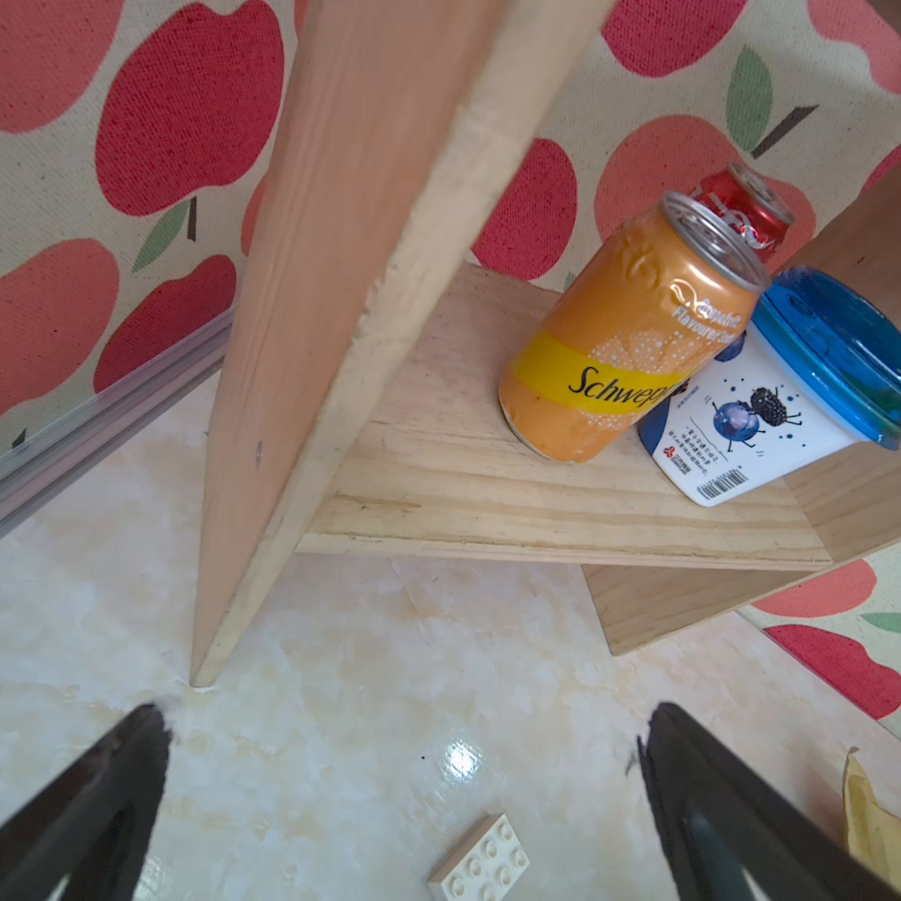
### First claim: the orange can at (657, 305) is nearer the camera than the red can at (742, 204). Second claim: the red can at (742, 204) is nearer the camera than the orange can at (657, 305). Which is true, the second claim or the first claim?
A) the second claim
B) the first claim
B

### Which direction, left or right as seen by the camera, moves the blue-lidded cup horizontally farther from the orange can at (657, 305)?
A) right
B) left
A

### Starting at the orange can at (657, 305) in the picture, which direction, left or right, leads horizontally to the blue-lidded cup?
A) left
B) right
B

